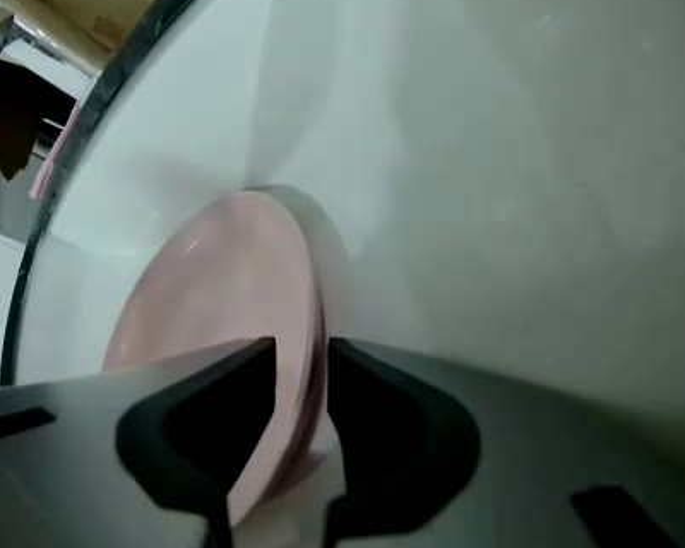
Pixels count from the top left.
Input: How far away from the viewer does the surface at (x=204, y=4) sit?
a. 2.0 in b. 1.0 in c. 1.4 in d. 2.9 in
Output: d
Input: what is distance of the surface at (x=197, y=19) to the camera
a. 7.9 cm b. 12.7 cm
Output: a
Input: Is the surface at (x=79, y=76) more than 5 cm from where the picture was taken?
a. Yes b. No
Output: a
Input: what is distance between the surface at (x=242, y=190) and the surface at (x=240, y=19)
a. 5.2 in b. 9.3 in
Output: a
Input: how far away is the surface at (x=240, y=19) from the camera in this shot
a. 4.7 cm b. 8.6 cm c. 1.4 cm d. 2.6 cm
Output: b
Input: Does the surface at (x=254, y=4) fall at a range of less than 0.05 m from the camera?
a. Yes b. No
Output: b
